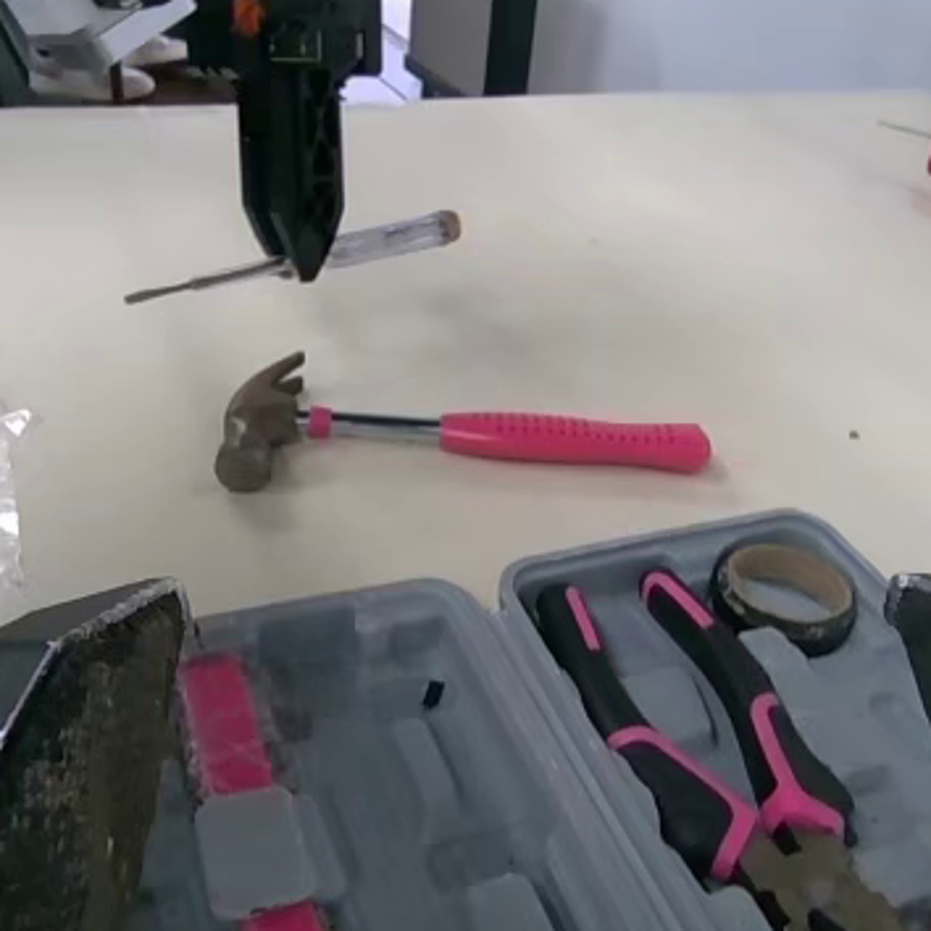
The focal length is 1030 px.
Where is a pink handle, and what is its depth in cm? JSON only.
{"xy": [519, 437], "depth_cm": 37.3}
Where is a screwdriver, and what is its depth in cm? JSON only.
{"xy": [390, 240], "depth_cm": 46.2}
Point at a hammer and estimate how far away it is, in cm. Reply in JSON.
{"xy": [266, 419], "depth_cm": 36.1}
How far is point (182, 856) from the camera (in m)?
0.235
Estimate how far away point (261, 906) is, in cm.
21.3
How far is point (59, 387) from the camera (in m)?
0.398
